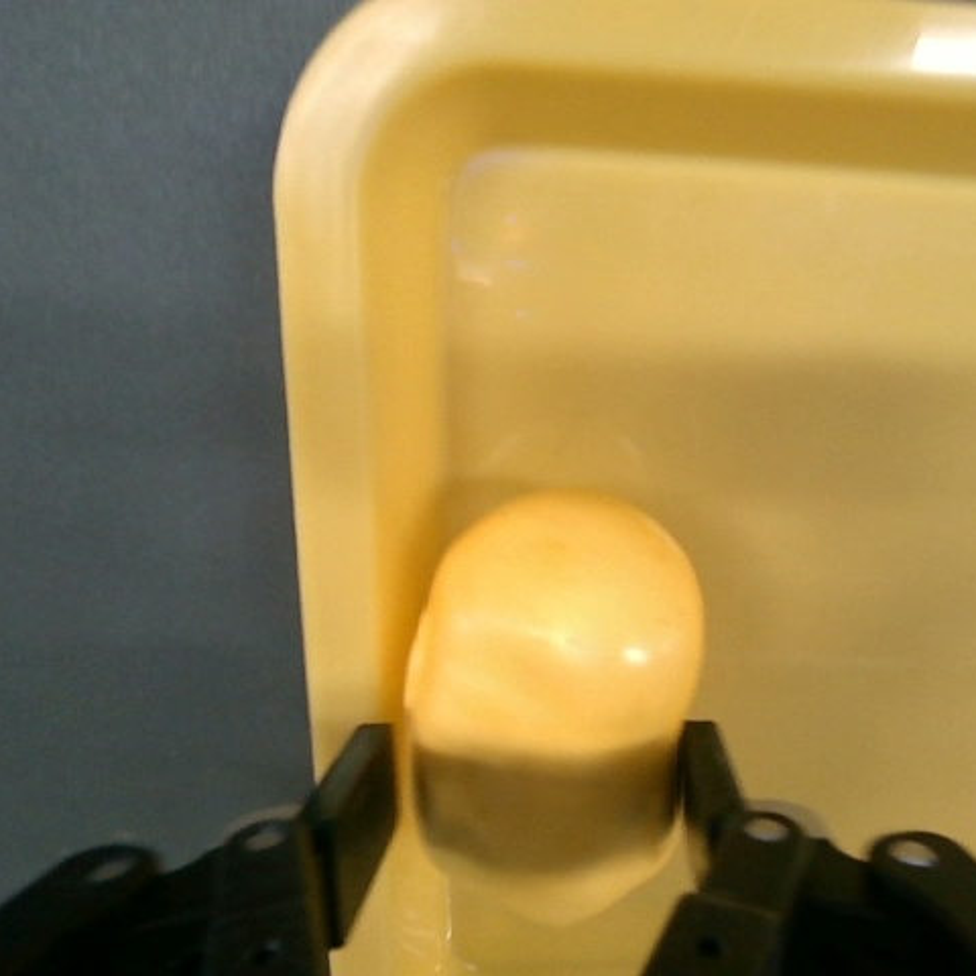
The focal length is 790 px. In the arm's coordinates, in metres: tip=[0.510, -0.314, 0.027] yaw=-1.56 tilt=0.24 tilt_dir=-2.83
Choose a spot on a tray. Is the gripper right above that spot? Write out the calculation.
Tray: at (846, 283)
Going straight down, the gripper lands at: (538, 794)
Gap right in the image ~ 0.069 m
Gap up in the image ~ 0.100 m
Image right, in the arm's axes = (cos(yaw), sin(yaw)) = (cos(-1.56), sin(-1.56)) = (0.011, -1.000)
Image up, in the arm's axes = (-sin(yaw), cos(yaw)) = (1.000, 0.011)
Move = gap right * image right + gap up * image up = 0.069 * (0.011, -1.000) + 0.100 * (1.000, 0.011) = (0.101, -0.068) m
Goal = tip + move = (0.510, -0.314) + (0.101, -0.068) = (0.611, -0.382) m
Distance to move = sqrt(0.101**2 + (-0.068)**2) = 0.122 m
Lined up (within 0.02 m)? 0.122 >= 0.02, so no
